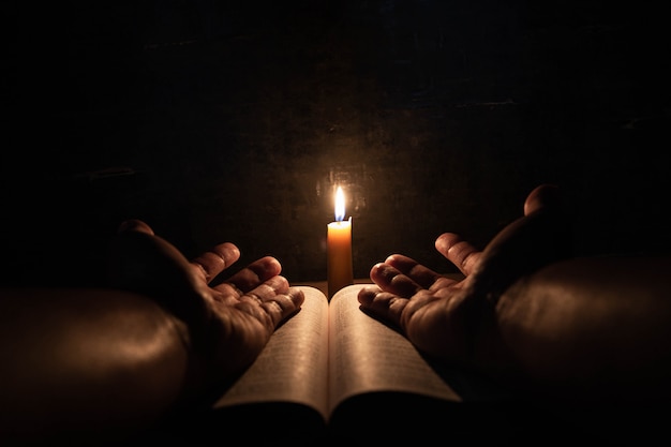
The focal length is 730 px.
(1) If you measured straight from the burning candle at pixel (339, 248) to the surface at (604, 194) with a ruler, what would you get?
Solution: Estimated: 30.6 cm.
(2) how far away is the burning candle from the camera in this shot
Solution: Depth: 69.8 cm.
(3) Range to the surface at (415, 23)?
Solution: 75.3 cm, roughly.
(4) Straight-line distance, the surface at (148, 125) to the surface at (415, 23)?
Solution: About 29.9 cm, straight-line.
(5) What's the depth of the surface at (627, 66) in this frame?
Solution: The depth is 76.2 cm.
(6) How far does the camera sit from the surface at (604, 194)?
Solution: It's about 78.7 cm away.
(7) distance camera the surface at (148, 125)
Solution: Estimated at 76.7 cm.
